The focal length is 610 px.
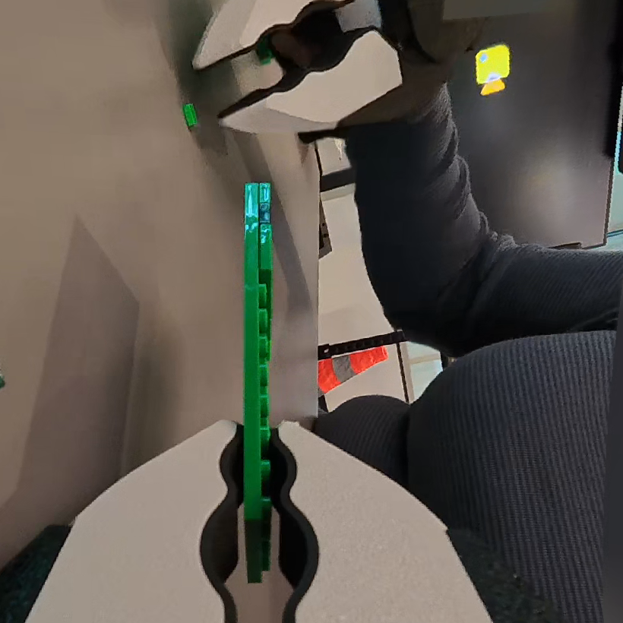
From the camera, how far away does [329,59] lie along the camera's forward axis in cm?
32.0

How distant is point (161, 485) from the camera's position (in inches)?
3.89

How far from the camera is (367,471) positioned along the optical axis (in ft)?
0.349

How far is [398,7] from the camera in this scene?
0.330 m

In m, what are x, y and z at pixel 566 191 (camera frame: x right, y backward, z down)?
(1.232, -3.384, -0.497)

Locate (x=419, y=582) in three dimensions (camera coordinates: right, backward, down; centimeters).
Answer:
(1.5, -8.0, 3.8)

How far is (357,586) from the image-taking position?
0.078 meters

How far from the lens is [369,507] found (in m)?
0.097

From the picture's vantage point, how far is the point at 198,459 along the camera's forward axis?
0.107 m

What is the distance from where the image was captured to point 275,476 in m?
0.119

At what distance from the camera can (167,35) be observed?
0.952 feet
